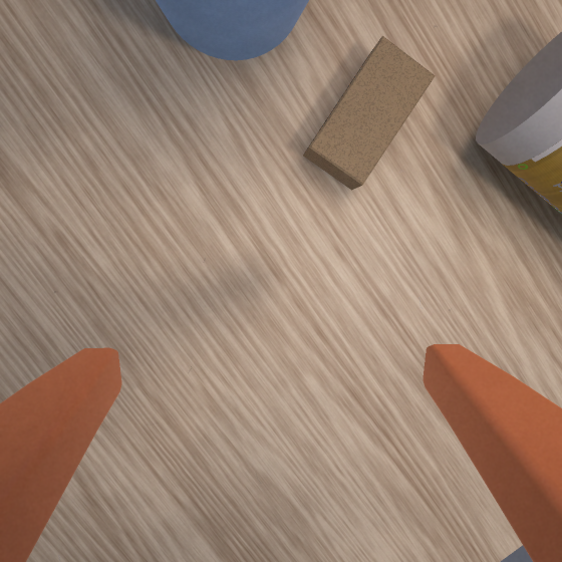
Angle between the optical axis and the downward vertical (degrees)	7
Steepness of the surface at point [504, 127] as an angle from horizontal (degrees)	90
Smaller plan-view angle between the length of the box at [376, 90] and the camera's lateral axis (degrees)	56
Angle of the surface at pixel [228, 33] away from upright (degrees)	6
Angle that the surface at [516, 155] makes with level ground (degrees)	83
